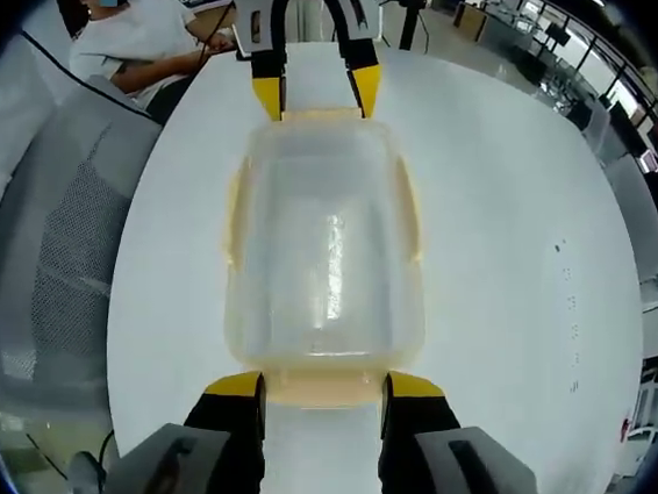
point [316, 396] depth from viewpoint: 106 millimeters
depth reading for point [488, 95]: 377 millimeters
point [341, 73] distance from viewpoint: 346 millimeters
point [422, 223] distance from viewpoint: 241 millimeters
point [357, 456] observed depth: 157 millimeters
point [498, 408] depth estimate: 170 millimeters
point [131, 357] distance from lens: 173 millimeters
